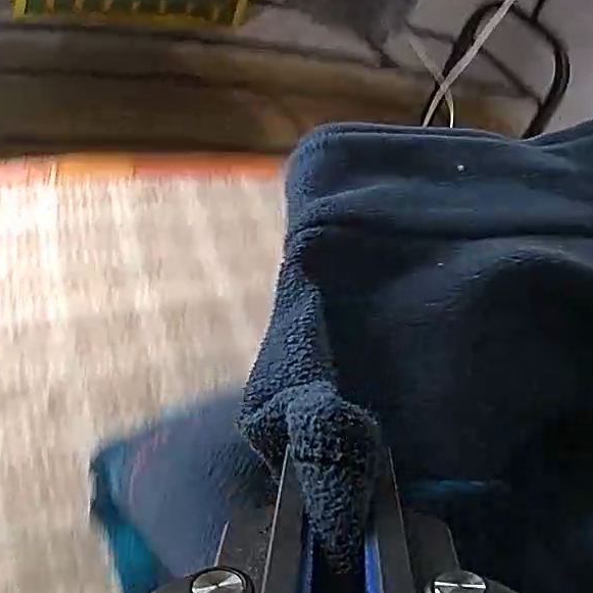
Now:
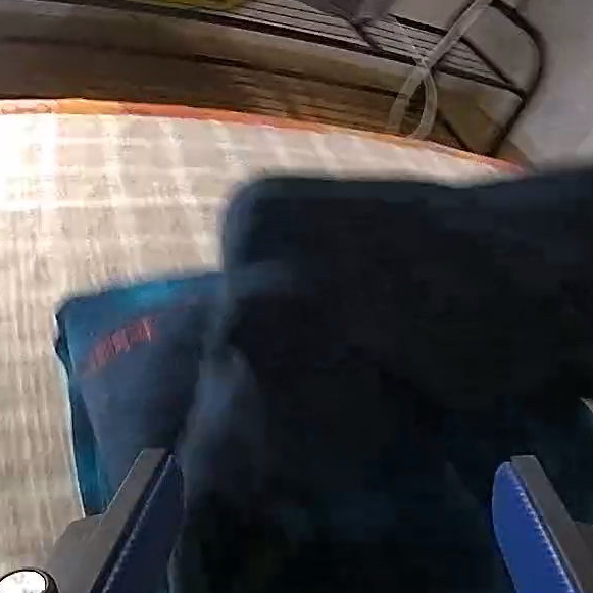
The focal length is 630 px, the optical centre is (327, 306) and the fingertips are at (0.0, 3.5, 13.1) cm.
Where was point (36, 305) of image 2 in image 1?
[57, 452]
